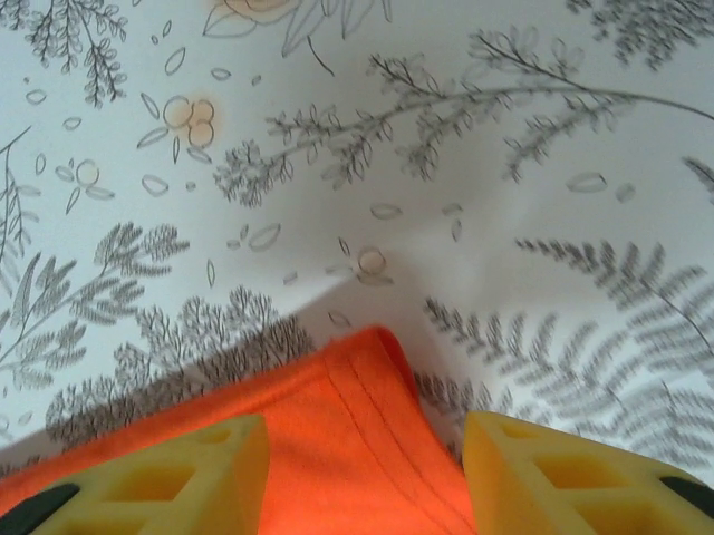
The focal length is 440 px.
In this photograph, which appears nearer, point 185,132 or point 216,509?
point 216,509

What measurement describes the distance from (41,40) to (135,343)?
0.099 meters

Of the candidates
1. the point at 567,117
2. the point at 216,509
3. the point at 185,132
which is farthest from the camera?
the point at 185,132

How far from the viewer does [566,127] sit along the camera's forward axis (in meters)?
0.108

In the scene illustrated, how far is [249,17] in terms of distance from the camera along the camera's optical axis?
12.0 centimetres

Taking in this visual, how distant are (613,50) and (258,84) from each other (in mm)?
92

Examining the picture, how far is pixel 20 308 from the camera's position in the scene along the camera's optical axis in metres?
0.147

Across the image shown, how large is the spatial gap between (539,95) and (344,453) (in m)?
0.109

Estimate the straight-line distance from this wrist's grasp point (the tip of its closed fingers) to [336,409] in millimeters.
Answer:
28

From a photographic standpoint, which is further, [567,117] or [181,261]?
[181,261]

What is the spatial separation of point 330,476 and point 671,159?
0.123 m

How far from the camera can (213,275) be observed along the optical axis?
0.433 feet

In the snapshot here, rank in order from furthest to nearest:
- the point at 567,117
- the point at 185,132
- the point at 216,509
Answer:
the point at 185,132
the point at 567,117
the point at 216,509

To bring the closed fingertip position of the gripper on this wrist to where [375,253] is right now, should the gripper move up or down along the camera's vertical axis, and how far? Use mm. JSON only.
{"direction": "up", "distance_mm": 39}

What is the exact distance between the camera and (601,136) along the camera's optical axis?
107 millimetres

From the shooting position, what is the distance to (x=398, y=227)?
11.9 cm

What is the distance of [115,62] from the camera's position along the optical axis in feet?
0.425

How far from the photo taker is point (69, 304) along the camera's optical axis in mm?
143

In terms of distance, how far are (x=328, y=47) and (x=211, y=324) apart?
0.287ft

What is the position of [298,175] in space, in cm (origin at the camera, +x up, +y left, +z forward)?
(2.6, 1.7, 12.3)

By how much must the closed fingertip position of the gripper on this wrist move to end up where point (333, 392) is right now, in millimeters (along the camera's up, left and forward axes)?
(1, 9, 26)

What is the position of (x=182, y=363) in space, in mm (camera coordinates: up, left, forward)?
(-31, 57, 138)

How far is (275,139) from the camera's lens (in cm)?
12.3

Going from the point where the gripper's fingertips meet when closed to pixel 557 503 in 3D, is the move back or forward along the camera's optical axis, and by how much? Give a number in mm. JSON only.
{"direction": "back", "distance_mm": 35}

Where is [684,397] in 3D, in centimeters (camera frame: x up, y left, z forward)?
(-3.3, -8.3, 11.1)

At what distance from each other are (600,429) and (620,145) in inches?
2.92
